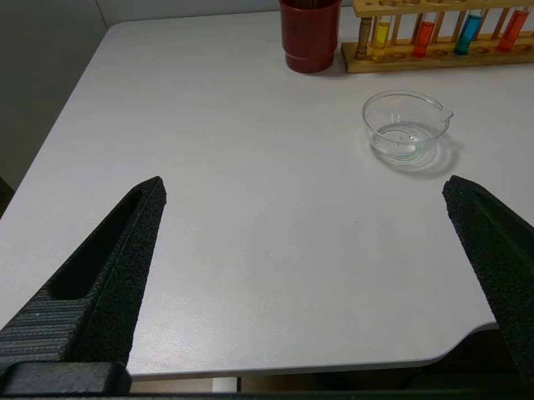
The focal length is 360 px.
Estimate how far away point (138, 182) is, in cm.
38.7
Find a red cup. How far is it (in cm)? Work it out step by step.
Pixel: (311, 25)
Edges: (282, 36), (337, 36)
Size in the image = 337 - 282 = 55 px
Actual size: about 7.3 cm
Depth = focal length * actual size / size in the image = 360 * 7.3 / 55 = 47.8 cm
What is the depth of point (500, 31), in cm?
53.4
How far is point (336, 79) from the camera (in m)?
0.483
